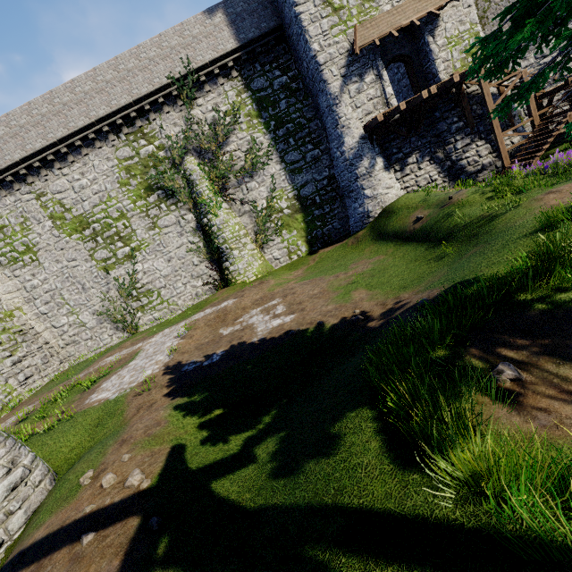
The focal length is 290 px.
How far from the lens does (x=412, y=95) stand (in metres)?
22.0

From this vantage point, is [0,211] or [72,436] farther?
[0,211]

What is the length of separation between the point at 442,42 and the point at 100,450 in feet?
81.9

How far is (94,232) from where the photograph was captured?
19797 mm

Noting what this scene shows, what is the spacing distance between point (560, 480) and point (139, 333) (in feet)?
69.2

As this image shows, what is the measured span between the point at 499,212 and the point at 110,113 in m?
21.7

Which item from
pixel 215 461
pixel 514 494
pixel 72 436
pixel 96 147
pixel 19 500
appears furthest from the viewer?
pixel 96 147

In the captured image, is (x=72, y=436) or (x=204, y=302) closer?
(x=72, y=436)

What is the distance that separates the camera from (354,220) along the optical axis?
1903cm

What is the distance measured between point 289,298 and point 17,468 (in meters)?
10.3

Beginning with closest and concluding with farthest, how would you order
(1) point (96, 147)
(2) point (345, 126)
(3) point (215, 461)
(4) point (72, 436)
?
(3) point (215, 461)
(4) point (72, 436)
(2) point (345, 126)
(1) point (96, 147)

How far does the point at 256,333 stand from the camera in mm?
11344

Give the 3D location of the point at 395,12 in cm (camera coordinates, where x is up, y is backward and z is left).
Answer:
(1532, -1600, -612)

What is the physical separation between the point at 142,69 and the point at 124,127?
3.61 meters

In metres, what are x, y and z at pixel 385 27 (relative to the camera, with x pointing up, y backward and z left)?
(14.26, -15.76, -5.49)

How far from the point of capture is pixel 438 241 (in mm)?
11188

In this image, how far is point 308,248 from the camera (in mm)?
21438

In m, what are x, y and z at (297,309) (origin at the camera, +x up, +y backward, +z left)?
(-0.99, -11.97, -0.47)

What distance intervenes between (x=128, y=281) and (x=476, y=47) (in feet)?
88.1

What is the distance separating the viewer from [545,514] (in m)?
1.92

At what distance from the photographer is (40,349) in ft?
64.8

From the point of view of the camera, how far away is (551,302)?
470 cm

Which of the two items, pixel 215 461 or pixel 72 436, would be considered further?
pixel 72 436
